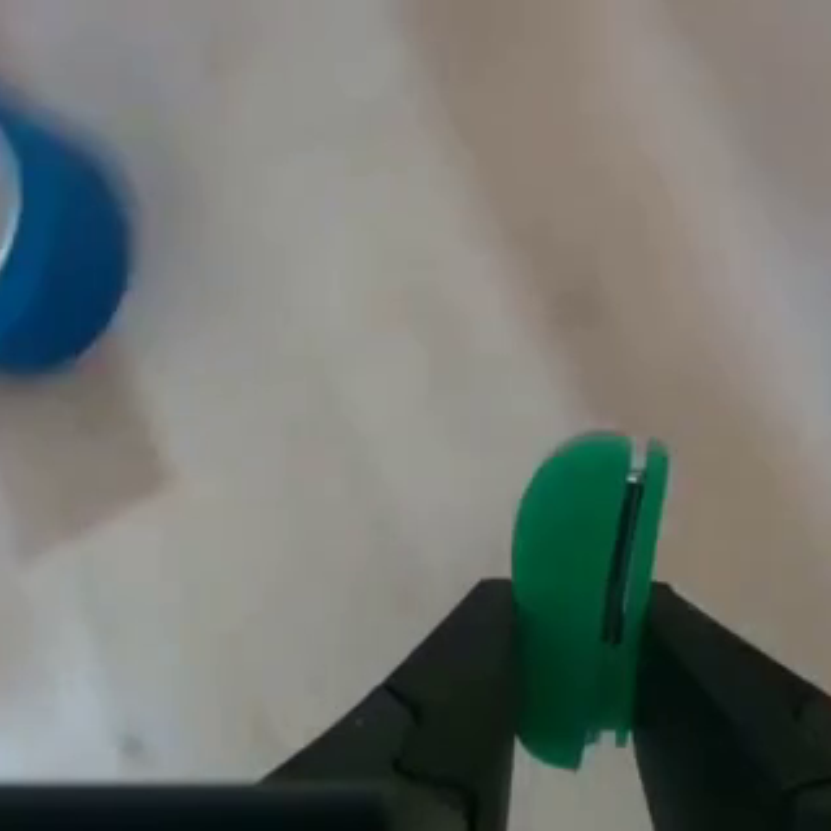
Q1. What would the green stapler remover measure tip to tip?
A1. 40 millimeters

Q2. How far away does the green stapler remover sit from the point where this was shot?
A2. 98 millimeters

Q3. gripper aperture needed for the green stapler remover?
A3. 16 millimeters

